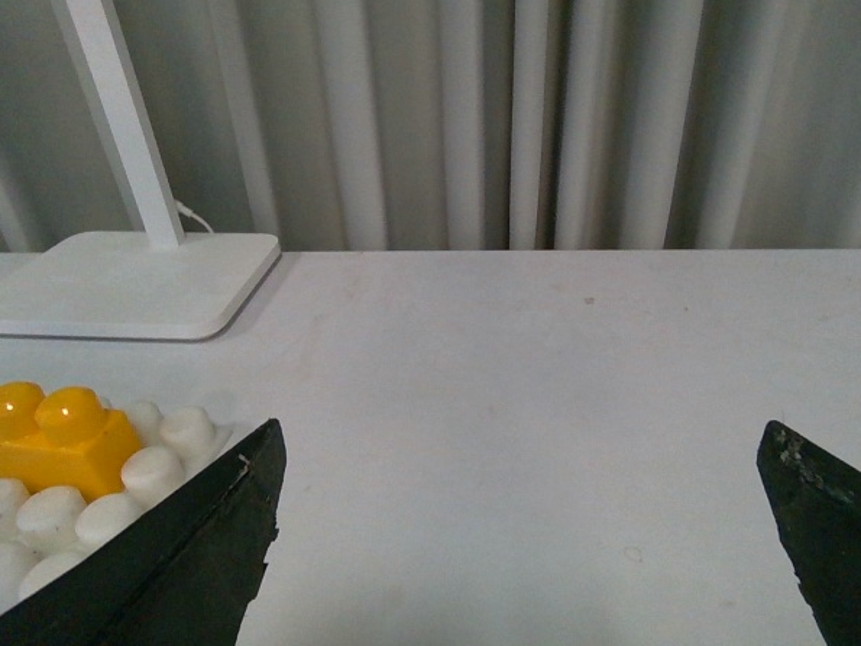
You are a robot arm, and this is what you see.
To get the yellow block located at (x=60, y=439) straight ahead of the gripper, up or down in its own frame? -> down
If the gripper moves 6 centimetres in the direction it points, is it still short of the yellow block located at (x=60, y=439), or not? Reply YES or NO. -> YES
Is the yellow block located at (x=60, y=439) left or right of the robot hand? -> left
